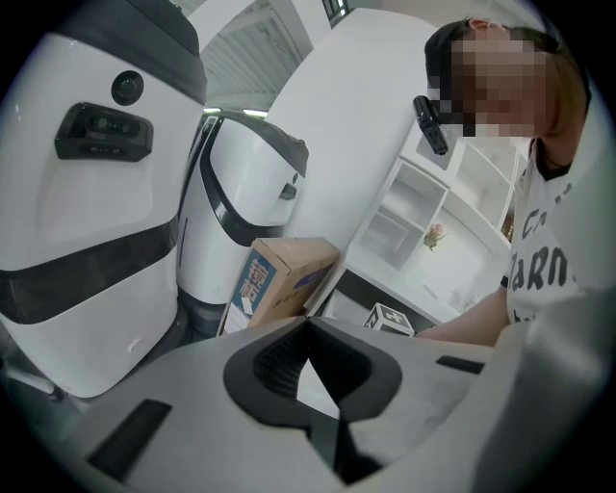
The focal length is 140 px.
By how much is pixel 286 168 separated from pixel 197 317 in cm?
80.8

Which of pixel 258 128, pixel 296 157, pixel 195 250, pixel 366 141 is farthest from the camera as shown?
pixel 366 141

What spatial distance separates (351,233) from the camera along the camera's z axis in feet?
3.13

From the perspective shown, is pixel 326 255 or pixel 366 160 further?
pixel 366 160

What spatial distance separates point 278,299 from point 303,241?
292mm

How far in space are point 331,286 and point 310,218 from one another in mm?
691

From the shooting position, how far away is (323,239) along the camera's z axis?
0.96 meters

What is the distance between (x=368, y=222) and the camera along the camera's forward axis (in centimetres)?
68.0

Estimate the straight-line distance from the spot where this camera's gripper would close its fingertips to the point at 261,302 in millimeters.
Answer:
373

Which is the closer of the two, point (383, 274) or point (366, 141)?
point (383, 274)

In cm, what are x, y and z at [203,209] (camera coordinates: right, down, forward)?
(-39.4, -14.1, 47.2)

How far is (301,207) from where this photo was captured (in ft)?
3.43

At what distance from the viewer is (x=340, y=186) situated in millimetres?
935

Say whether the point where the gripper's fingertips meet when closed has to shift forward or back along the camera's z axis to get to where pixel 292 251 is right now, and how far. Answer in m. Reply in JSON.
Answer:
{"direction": "forward", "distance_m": 0.367}

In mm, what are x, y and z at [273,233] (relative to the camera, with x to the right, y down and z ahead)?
(-175, -68, 729)

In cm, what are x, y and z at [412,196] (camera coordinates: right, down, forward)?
(67.3, -32.2, 79.7)

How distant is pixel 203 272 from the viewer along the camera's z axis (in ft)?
1.76

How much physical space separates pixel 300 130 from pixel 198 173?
88.4cm

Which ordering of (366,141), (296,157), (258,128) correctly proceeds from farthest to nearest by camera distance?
(366,141) > (296,157) > (258,128)

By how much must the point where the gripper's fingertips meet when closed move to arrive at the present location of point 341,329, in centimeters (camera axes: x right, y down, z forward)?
(1.4, 0.2, -2.1)

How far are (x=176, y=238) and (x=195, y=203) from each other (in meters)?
0.19

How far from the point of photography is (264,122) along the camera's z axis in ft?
1.48

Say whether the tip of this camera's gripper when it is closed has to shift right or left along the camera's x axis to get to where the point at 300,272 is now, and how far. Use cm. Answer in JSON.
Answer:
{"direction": "left", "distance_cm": 3.1}

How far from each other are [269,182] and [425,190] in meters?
0.84

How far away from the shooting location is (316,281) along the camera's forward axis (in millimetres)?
715

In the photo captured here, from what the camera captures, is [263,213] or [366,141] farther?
[366,141]

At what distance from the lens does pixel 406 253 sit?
69.0cm
